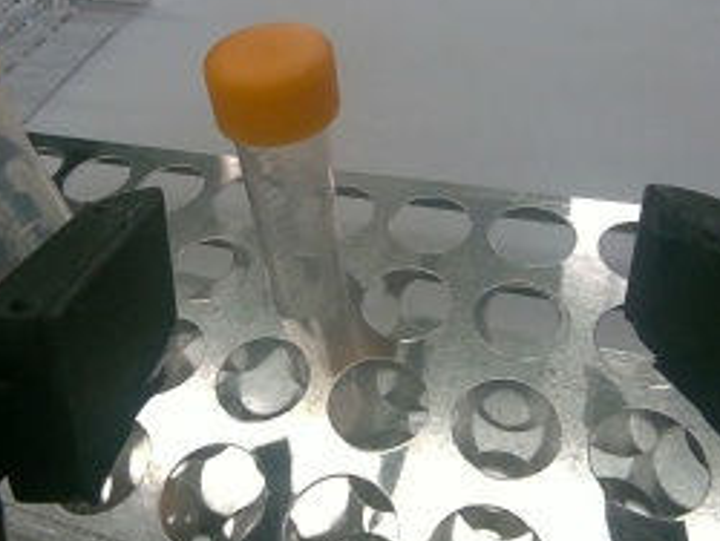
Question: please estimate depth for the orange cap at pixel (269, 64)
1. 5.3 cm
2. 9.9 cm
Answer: 2

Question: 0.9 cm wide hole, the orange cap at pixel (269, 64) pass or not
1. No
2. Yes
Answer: 1

